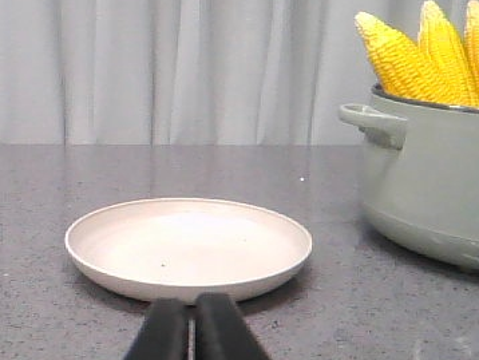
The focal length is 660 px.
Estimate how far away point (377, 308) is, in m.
0.470
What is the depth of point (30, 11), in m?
0.924
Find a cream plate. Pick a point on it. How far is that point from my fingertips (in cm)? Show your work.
Where the fingertips would meet: at (193, 338), depth ≈ 12.0 cm
Cream plate: at (163, 248), depth ≈ 54.7 cm
Ahead = object depth − fingertip depth = 54.7 − 12.0 = 42.7 cm
Right of the fingertips ≈ -2.4 cm
Down from the fingertips ≈ 3.2 cm
Distance = √(ahead² + right² + down²) = √(42.7² + (-2.4)² + 3.2²) = 42.9 cm
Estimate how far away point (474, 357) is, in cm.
40.8
